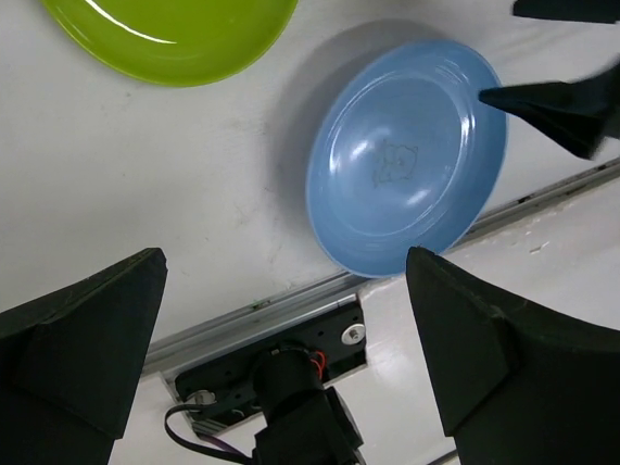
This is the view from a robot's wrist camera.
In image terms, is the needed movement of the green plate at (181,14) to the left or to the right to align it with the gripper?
right

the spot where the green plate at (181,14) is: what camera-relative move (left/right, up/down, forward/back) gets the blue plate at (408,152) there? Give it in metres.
left 0.163, up 0.066 and back 0.116

